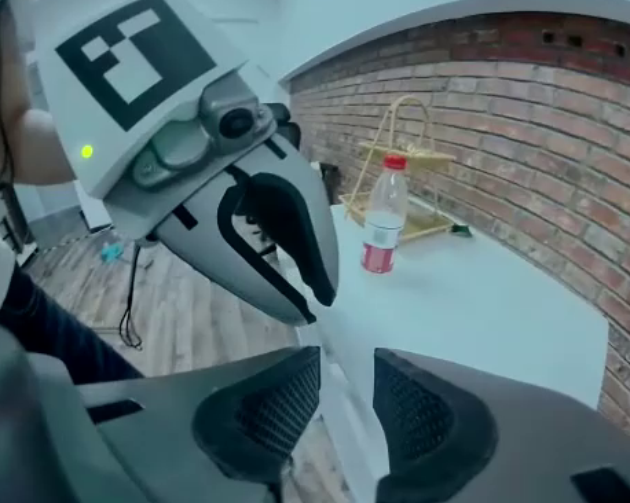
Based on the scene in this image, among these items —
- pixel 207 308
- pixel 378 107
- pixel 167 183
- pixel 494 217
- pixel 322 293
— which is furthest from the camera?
pixel 207 308

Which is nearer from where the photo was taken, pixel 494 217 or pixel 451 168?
pixel 494 217

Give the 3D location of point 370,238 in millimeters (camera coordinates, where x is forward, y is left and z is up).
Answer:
(318, -87, 21)

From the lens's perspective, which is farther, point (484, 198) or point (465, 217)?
point (465, 217)

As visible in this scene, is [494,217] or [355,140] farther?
[355,140]

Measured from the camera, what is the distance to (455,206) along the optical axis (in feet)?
2.023

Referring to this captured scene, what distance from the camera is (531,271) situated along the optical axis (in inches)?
14.81

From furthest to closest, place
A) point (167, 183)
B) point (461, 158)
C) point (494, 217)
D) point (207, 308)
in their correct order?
point (207, 308)
point (461, 158)
point (494, 217)
point (167, 183)

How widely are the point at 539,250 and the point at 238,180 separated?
0.696 metres

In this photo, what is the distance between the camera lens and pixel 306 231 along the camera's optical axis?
13.5 cm

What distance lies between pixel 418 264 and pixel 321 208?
14.32 inches

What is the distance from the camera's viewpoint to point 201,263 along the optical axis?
4.08 inches

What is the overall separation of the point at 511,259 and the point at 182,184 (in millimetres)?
686

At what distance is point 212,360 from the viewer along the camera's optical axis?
95.9 cm

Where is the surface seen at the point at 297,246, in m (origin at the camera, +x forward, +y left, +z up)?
(0.158, 0.013, 0.004)

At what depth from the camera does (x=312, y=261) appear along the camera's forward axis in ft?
0.440

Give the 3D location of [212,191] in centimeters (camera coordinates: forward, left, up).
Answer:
(10.7, 5.6, 3.2)

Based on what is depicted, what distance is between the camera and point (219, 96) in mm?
87

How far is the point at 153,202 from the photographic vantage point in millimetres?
94

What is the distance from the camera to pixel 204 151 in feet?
0.322

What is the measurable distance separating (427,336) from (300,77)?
7.318ft

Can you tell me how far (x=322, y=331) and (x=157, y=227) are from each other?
25.6 centimetres

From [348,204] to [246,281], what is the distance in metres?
0.471
